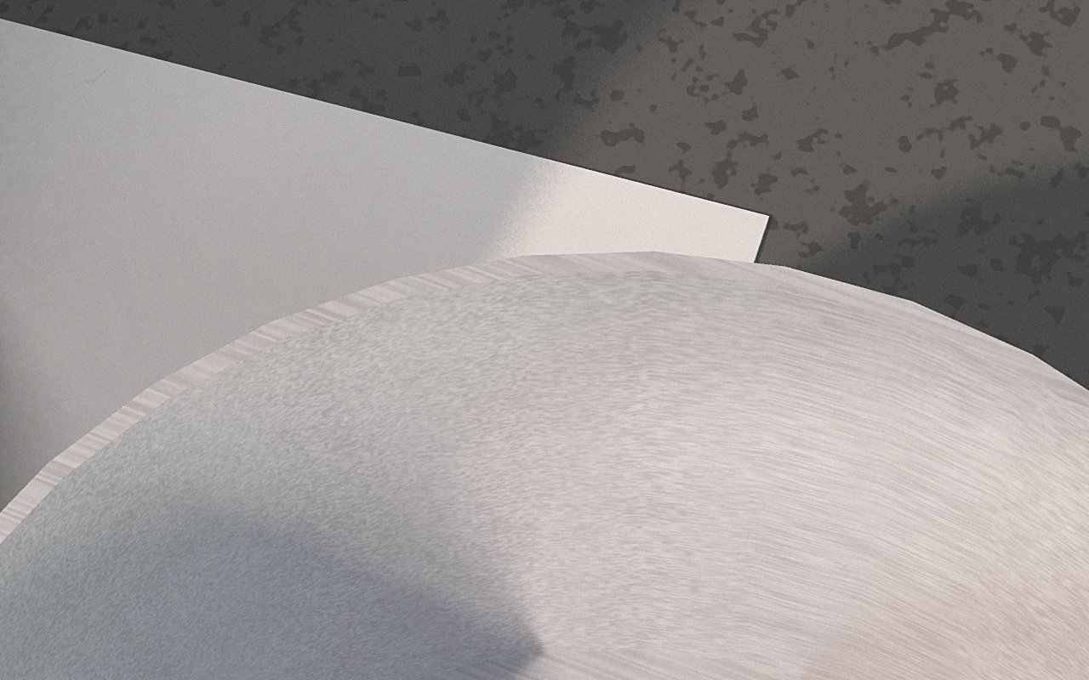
Taking depth into account, what's the distance between pixel (935,663) and pixel (768,269)?
(1) 9.4 cm
(2) 5.4 cm
=> 1
Distance of pixel (597,473) from the lens?
(1) 11.8 cm
(2) 25.4 cm
(3) 54.4 cm
(4) 116.7 cm
=> 3
Tell me the distance between pixel (899,570) and pixel (983,619).
(1) 2.8 cm
(2) 1.4 cm
=> 2
Let me know whether pixel (935,663) is farther from the camera than 78 cm.
(1) No
(2) Yes
=> 1
What's nearer the camera in this picture, pixel (768,269) or pixel (0,504)?
(1) pixel (768,269)
(2) pixel (0,504)
=> 1
